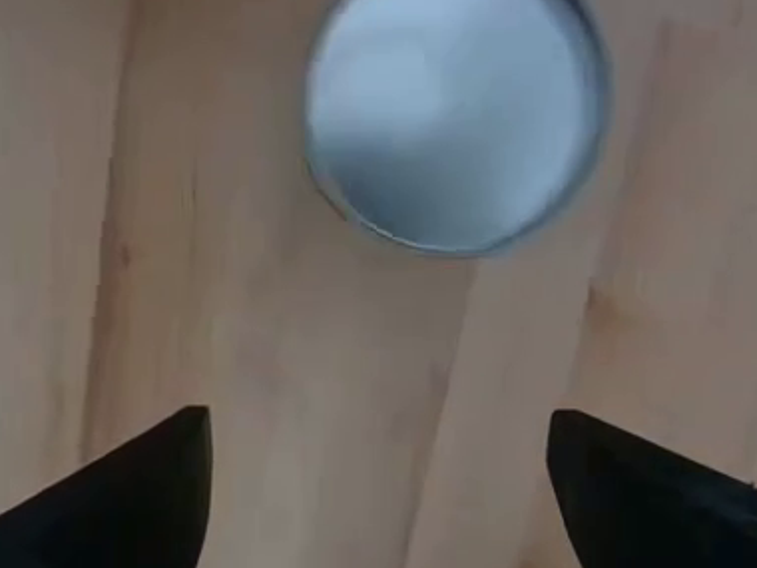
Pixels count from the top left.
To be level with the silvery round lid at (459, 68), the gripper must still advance 5.5cm.
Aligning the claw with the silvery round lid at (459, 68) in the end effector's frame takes 1.7cm to the right and 6.1cm up.
